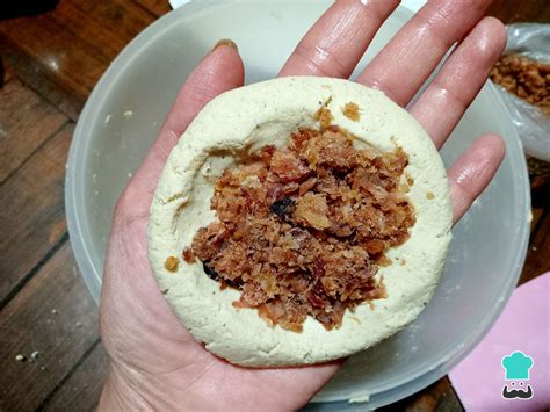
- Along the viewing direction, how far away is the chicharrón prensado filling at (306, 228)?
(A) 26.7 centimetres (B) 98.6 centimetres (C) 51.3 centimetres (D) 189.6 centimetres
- (A)
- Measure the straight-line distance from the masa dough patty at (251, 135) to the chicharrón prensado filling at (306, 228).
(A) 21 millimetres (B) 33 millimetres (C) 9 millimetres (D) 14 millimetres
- (B)
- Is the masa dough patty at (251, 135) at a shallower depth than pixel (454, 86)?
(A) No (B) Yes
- (B)
